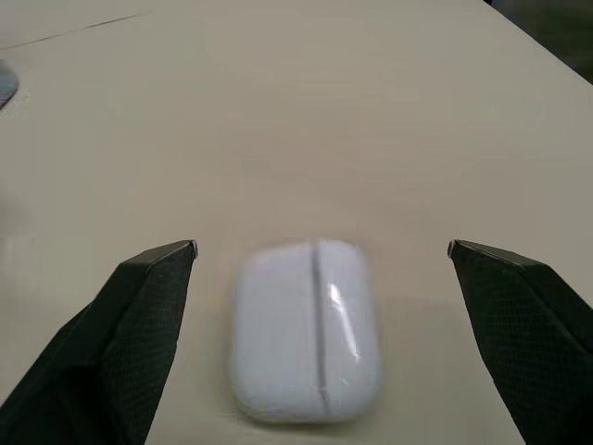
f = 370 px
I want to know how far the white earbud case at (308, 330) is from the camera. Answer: 0.098 meters
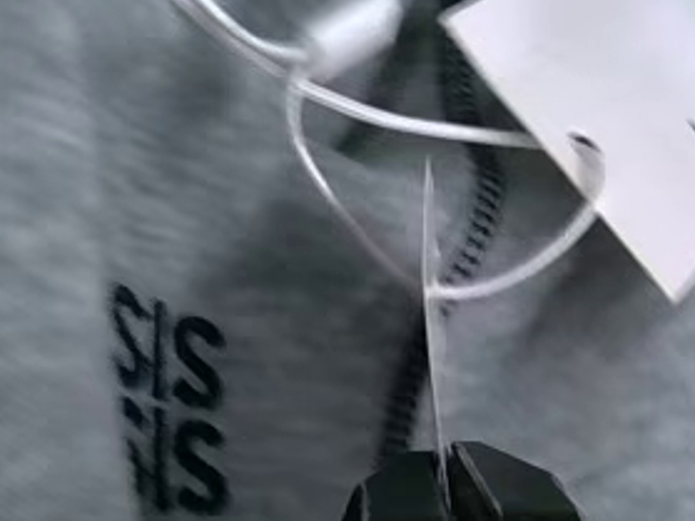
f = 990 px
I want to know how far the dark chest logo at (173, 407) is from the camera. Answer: 0.096 meters
